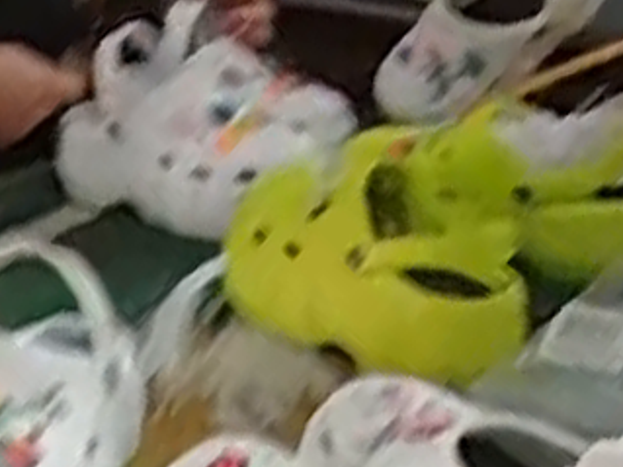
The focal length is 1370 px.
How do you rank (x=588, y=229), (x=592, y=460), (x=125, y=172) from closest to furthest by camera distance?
(x=592, y=460) → (x=588, y=229) → (x=125, y=172)

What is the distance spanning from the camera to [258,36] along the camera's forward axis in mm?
1363

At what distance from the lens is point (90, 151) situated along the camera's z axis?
1228 mm

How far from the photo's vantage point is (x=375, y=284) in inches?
35.92

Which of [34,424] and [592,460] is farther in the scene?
[34,424]

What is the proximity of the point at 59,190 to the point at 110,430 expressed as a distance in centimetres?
58.7

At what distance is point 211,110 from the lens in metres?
1.237

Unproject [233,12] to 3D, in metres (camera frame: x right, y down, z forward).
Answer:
(-0.077, -0.219, 1.373)

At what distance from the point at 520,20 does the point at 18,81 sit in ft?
1.603

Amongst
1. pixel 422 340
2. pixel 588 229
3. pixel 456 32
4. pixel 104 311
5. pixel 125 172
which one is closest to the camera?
pixel 104 311

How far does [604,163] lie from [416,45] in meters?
0.356

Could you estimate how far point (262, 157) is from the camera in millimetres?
1144

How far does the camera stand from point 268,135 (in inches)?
44.97

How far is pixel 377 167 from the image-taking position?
0.958 metres

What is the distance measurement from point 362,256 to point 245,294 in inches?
4.96

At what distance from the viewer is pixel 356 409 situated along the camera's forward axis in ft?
2.424

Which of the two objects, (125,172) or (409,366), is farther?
(125,172)

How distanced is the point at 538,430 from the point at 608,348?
169 millimetres

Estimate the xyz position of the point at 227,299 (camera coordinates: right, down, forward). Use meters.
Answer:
(-0.063, 0.050, 1.034)

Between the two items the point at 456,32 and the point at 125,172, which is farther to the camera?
the point at 456,32

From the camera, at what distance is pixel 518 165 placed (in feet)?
3.508

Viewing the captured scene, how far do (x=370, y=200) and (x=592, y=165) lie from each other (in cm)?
22.4

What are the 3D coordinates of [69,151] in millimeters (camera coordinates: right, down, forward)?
(-217, -73, 1251)
